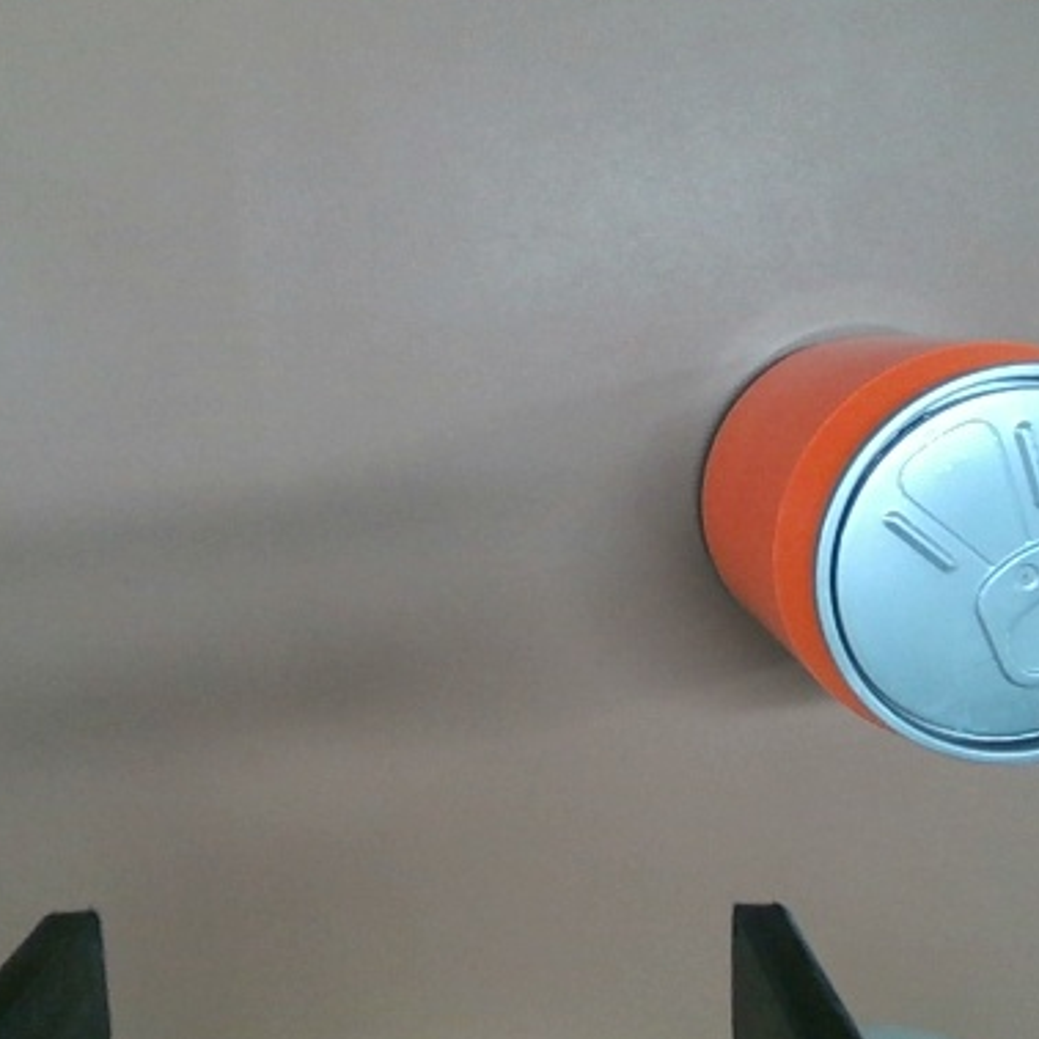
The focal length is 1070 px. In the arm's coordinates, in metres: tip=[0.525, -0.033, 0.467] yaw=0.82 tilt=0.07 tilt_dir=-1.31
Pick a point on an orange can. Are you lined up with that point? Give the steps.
Orange can: at (963, 545)
Going straight down, the gripper lands at: (494, 493)
Gap right in the image ≈ 0.193 m
Gap up in the image ≈ 0.005 m, after correcting for the viewing angle (in raw pixels, the point is below the landing spot)
Image right, in the arm's axes = (cos(yaw), sin(yaw)) = (cos(0.82), sin(0.82)) = (0.682, 0.731)
Image up, in the arm's axes = (-sin(yaw), cos(yaw)) = (-0.731, 0.682)
Move = gap right × image right + gap up × image up = 0.193 × (0.682, 0.731) + 0.005 × (-0.731, 0.682) = (0.128, 0.144) m
New position = tip + move = (0.525, -0.033) + (0.128, 0.144) = (0.653, 0.111) m
Distance to move = √(0.128² + 0.144²) = 0.193 m
Lined up (within 0.02 m)? 0.193 ≥ 0.02, so no
